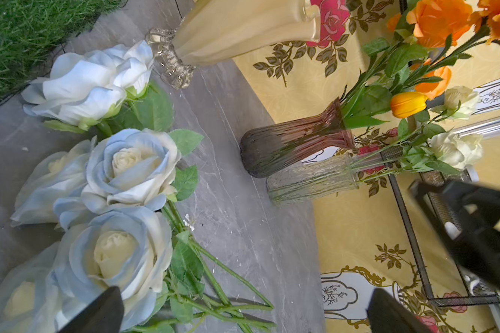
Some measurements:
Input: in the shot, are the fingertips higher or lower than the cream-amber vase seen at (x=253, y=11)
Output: lower
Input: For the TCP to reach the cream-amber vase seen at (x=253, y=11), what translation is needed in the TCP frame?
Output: right 1.4 centimetres, up 10.1 centimetres and forward 27.5 centimetres
